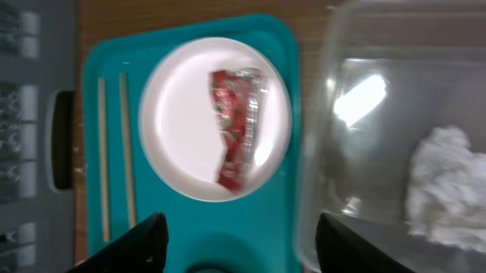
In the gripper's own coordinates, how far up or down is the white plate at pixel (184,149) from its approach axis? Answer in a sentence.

The gripper should go 2.8 in down.

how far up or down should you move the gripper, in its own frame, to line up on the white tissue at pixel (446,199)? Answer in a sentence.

It's 2.4 in down.

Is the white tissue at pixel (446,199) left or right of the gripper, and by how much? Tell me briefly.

From here, 6.7 in right.

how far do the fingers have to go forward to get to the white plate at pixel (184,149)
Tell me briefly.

7.8 in in the pointing direction.

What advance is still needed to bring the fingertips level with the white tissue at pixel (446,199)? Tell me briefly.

3.6 in in the pointing direction.

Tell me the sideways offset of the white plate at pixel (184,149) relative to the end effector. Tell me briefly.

Maybe 2.8 in left.

